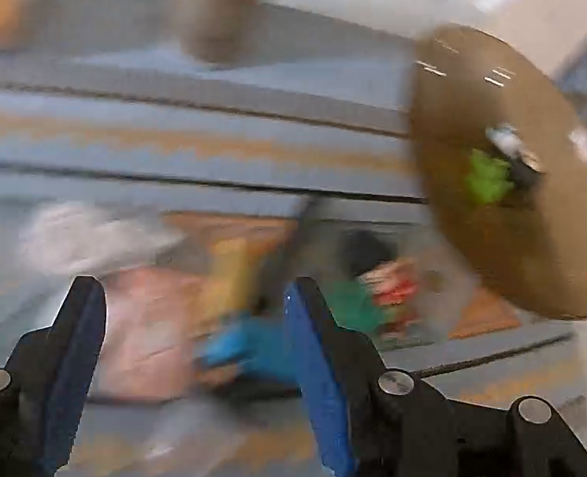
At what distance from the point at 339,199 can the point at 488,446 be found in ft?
0.871

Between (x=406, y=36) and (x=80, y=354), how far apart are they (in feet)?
1.558

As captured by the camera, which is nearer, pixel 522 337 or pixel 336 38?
pixel 522 337

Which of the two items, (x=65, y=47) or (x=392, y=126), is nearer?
(x=65, y=47)

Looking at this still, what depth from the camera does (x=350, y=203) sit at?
0.337m

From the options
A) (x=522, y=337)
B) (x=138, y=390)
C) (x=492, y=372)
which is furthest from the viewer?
(x=522, y=337)

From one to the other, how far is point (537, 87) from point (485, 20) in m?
0.325

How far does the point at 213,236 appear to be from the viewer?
282mm

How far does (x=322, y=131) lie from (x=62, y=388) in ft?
0.994

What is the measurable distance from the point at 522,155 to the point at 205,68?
0.955 feet

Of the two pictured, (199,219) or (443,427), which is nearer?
(443,427)

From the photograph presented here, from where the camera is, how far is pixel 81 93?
27.9cm

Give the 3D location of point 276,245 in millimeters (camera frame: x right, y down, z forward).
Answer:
(-10, 4, 298)

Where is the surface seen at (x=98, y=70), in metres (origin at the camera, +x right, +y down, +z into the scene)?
(-0.128, -0.112, 0.291)

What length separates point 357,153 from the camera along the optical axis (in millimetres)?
360

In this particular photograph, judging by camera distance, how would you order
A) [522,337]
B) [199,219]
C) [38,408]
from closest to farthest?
[38,408], [199,219], [522,337]

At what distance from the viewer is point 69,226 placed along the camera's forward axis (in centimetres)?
23.2

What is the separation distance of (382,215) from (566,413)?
0.249 metres

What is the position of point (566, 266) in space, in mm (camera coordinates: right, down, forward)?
(258, 35, 404)

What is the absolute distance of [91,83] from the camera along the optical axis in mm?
285

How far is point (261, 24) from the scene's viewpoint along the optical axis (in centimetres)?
37.9

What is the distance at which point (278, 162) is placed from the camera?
32.5 cm

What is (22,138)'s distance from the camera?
24.9 cm
